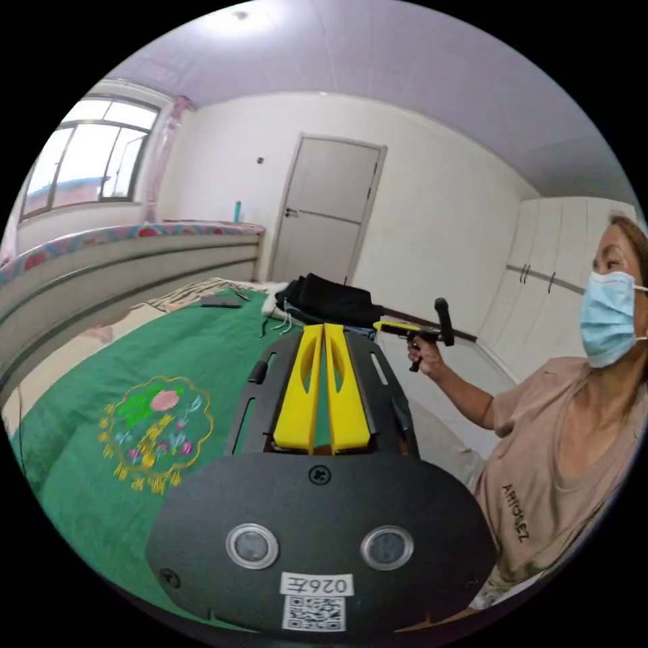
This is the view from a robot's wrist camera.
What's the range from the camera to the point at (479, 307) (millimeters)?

2204

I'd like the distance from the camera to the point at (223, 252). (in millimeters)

1661

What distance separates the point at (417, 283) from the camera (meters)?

2.228

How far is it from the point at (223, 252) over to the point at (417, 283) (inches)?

89.8

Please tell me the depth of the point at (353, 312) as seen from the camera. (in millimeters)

850

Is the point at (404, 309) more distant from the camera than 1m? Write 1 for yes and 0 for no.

1

